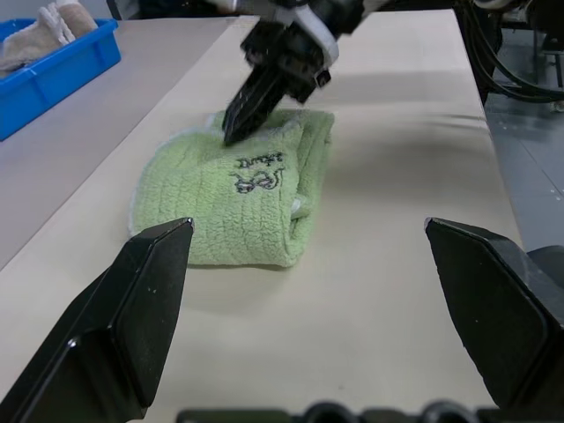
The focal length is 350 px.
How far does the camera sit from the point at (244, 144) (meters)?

approx. 0.275 m

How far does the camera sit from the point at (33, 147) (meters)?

approx. 0.418 m

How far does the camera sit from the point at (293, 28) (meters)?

approx. 0.246 m

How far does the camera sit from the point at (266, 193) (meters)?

approx. 0.233 m

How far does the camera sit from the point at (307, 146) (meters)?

approx. 0.286 m

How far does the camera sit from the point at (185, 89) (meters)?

approx. 0.476 m

